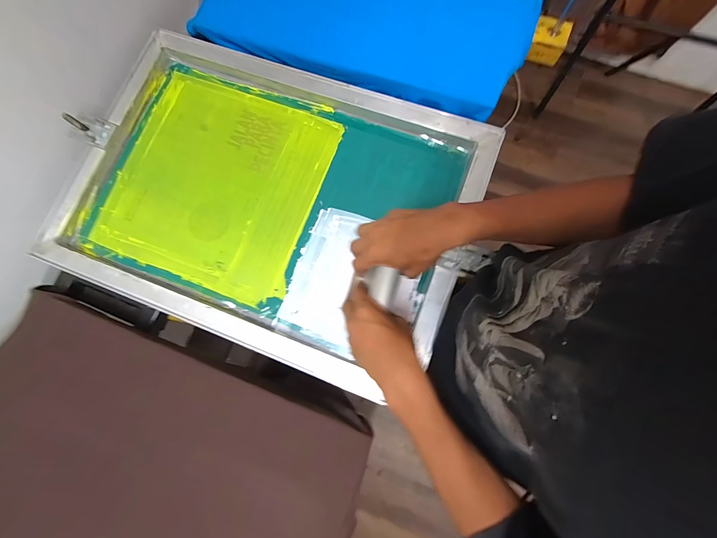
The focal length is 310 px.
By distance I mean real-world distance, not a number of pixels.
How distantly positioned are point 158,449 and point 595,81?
2158mm

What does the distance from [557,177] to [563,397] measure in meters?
1.568

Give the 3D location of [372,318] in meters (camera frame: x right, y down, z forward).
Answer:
(0.015, 0.055, 0.340)

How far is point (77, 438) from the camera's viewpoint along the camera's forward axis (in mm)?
472

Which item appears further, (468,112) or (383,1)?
(383,1)

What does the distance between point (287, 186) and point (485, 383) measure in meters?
0.428

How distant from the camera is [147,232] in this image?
0.529 meters

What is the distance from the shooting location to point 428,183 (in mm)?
510

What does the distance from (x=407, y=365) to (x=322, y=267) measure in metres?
0.239

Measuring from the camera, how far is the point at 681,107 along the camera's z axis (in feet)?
4.709

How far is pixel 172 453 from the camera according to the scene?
0.483m

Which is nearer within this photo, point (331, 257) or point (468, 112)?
point (331, 257)

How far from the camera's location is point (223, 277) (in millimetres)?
506

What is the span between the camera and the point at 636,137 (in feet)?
4.608

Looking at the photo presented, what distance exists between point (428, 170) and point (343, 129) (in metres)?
0.169

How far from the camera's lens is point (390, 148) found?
0.532m

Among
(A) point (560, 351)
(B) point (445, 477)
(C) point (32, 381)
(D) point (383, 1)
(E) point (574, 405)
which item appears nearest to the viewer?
(E) point (574, 405)

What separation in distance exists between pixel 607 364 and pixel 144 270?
61.4 centimetres

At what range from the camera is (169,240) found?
0.523m

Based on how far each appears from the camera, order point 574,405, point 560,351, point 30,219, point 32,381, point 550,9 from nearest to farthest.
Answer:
point 574,405
point 560,351
point 32,381
point 30,219
point 550,9

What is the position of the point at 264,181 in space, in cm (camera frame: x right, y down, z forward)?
(-16.4, -15.4, 53.6)

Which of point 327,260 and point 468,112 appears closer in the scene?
point 327,260

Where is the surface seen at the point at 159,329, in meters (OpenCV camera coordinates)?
(-0.398, 0.120, 0.612)
